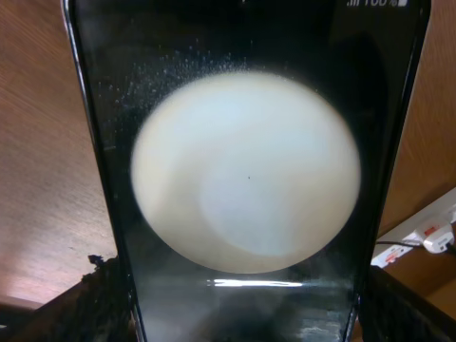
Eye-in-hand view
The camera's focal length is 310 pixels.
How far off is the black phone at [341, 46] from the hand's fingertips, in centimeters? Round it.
Approx. 7 centimeters.
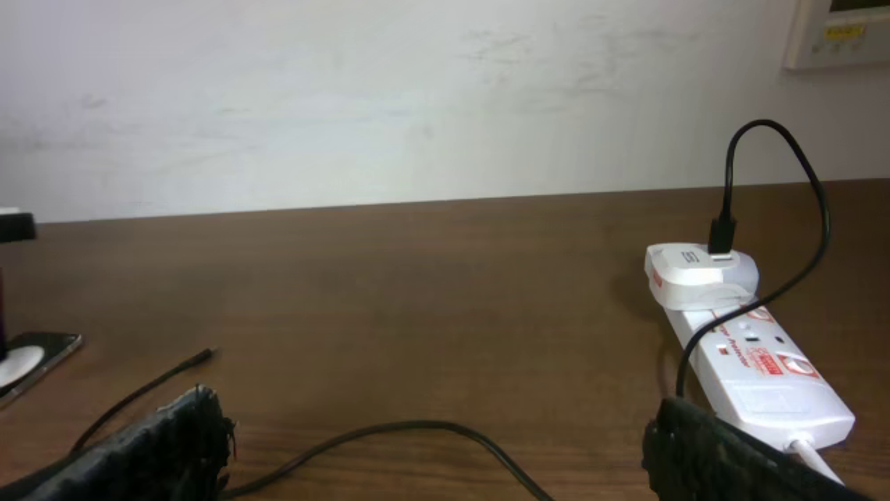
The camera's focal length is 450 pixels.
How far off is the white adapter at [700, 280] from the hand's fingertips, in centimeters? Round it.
Approx. 30 centimeters.
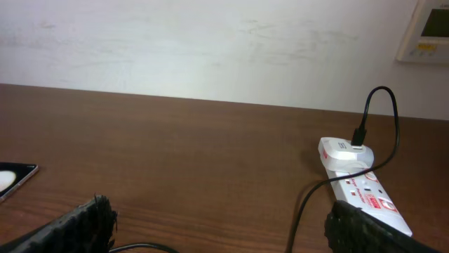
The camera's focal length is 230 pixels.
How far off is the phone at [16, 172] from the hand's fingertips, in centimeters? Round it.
Approx. 41 centimeters.
